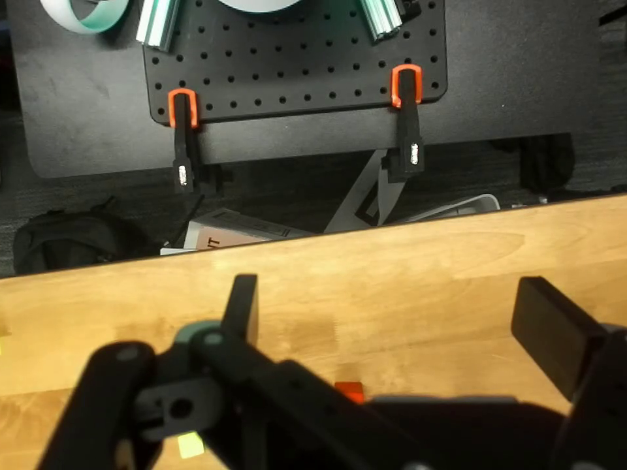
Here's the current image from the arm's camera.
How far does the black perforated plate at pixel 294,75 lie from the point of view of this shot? It's 507mm away.
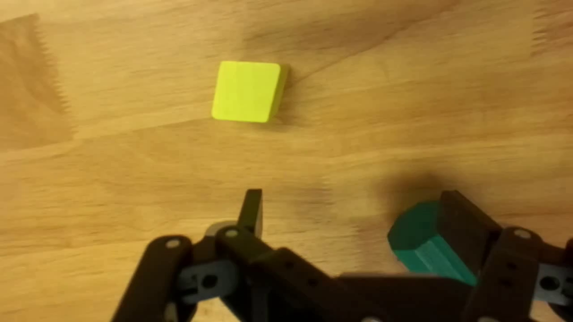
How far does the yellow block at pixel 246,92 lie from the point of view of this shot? It's 159mm away.
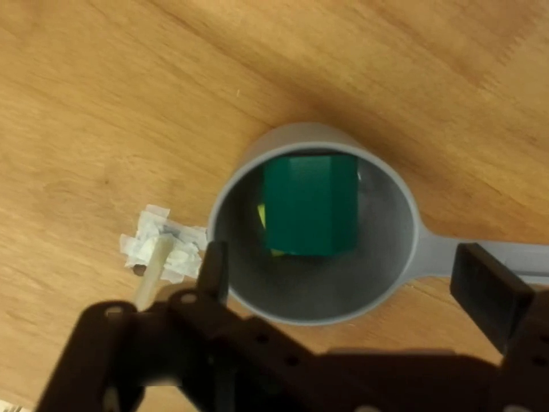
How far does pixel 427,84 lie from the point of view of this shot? It's 204mm away.
